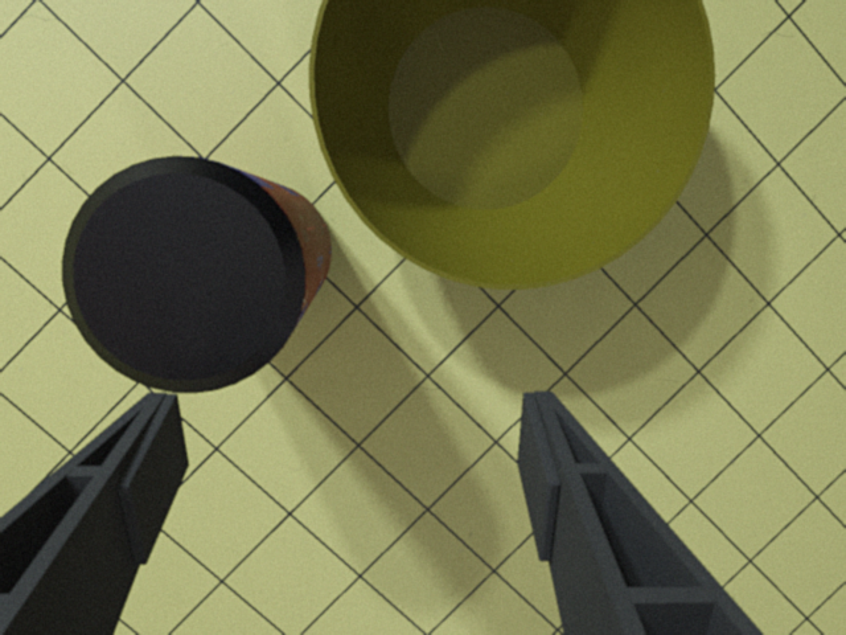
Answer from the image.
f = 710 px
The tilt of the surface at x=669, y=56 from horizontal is 68°.
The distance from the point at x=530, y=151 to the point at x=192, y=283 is 0.171 metres.
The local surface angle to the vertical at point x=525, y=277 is 15°.
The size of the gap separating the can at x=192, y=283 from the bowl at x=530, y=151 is 0.012 metres.
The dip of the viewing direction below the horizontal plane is 81°.
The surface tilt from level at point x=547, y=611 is 0°.
